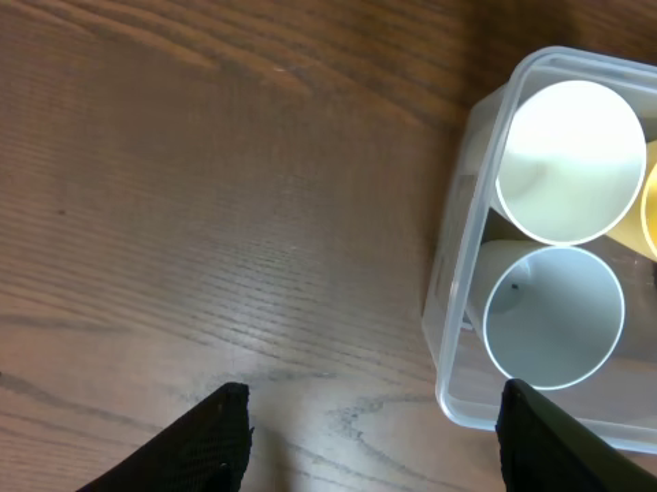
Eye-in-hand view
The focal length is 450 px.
Measured from the camera, the spot at pixel (519, 336) is 26.4 centimetres away.
Measured from the camera, the spot at pixel (427, 151) is 29.0 centimetres away.
Measured from the camera, the spot at pixel (96, 97) is 28.5 centimetres away.
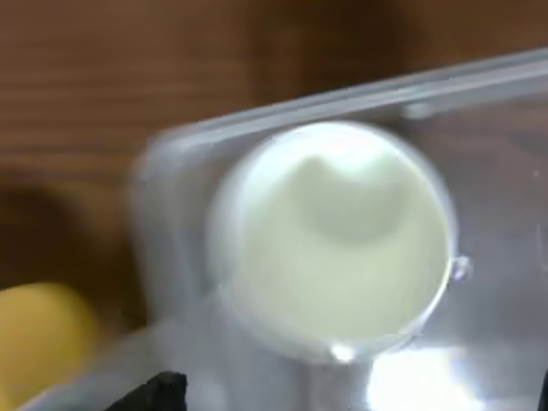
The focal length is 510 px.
Measured from the camera, the spot at pixel (164, 30) is 27.1 centimetres away.
Measured from the camera, the spot at pixel (473, 11) is 23.5 centimetres away.
Measured from the camera, the spot at pixel (402, 76) is 24.7 centimetres away.
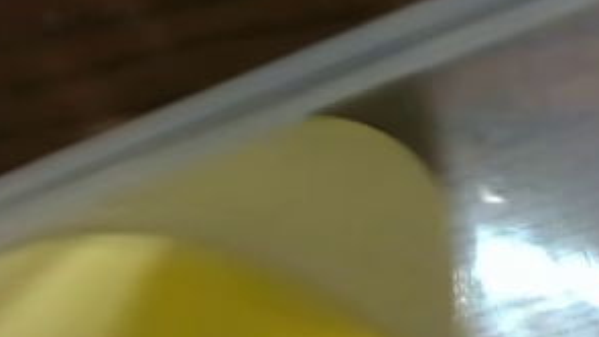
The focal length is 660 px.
Measured from the camera, the spot at pixel (293, 19) is 15.3 centimetres away.
Measured from the camera, the spot at pixel (520, 13) is 14.2 centimetres away.
Measured from the camera, the spot at pixel (120, 70) is 16.7 centimetres away.
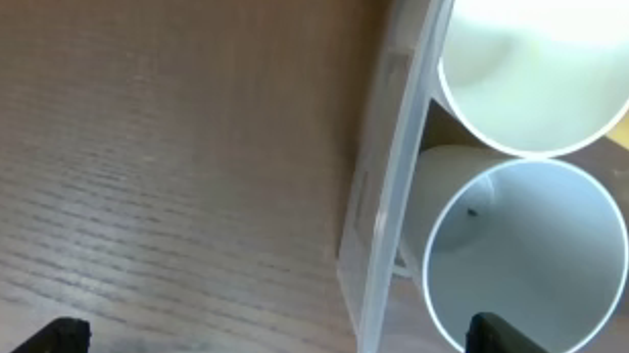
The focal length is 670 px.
Measured from the camera, the spot at pixel (207, 152) is 30.4 centimetres away.
Measured from the camera, the spot at pixel (207, 280) is 31.9 centimetres away.
Measured from the camera, the spot at pixel (268, 168) is 31.1 centimetres away.
